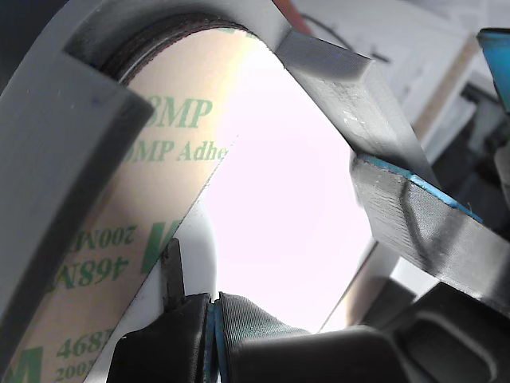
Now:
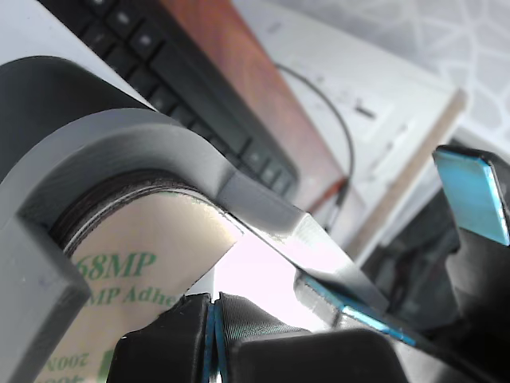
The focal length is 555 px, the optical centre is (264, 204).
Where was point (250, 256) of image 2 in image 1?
[309, 122]
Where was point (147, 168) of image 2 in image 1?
[203, 12]
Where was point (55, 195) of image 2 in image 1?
[105, 32]
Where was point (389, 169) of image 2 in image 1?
[407, 113]
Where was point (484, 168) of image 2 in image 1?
out of view
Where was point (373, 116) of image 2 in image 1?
[389, 61]
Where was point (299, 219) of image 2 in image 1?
[365, 66]
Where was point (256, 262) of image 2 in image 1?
[314, 131]
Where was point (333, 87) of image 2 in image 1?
[347, 34]
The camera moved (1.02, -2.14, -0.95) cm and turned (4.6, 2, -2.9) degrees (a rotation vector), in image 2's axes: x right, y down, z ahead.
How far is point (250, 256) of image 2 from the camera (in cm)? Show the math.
In image 1: (309, 122)
Lens distortion: small
With the camera's turn undone = (309, 122) rotated by (-4.6, -2, 2.9) degrees = (292, 169)
Disparity in y = 169 − 256 = -87 px
Pixels from centre = 169 − 204 = -35 px
Depth = (focal length × move down − pixels from centre × move ahead) ÷ disparity = (555 × (-2.14) − (-35) × (-0.95)) ÷ (-87) = (-1187.7 − 33.25) ÷ (-87) = -1220.95 ÷ (-87) = 14.0 cm
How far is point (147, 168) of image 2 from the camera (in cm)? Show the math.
In image 1: (203, 12)
Lens distortion: too large to triangulate
Depth ≈ 10.8 cm
